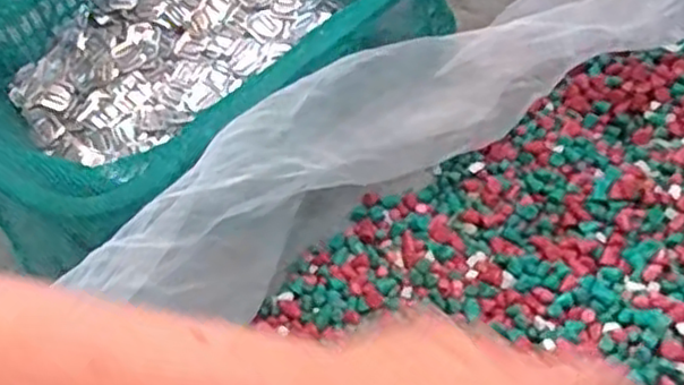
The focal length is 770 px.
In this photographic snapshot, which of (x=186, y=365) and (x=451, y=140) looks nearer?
(x=186, y=365)

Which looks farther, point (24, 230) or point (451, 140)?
point (451, 140)

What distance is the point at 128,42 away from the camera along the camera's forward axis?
79.5 cm

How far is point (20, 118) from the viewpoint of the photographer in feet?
2.515

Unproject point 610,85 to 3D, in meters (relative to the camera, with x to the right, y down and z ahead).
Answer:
(0.259, -0.106, 0.798)

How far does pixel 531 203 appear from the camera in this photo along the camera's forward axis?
749 millimetres

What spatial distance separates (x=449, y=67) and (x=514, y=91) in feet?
0.225

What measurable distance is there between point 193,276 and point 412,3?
0.340 meters

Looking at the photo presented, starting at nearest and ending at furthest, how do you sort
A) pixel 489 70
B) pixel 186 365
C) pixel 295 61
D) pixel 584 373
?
pixel 186 365 < pixel 584 373 < pixel 295 61 < pixel 489 70

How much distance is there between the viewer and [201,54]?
2.606 ft

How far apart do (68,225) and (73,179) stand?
40 mm

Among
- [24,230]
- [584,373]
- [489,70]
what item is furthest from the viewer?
[489,70]

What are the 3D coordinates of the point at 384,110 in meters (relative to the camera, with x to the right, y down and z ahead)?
(0.034, -0.071, 0.669)

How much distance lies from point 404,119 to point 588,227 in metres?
0.193

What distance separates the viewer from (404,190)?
757 millimetres

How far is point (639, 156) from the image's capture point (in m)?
0.762

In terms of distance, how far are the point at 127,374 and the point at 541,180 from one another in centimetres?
55.3

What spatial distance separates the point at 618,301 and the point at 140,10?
21.40 inches

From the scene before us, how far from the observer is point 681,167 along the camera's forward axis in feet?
2.462

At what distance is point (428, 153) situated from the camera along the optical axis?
0.679 metres

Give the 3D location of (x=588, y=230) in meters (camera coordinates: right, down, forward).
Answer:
(0.214, 0.033, 0.721)

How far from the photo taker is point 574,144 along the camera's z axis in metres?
0.778

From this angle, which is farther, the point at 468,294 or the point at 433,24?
the point at 433,24
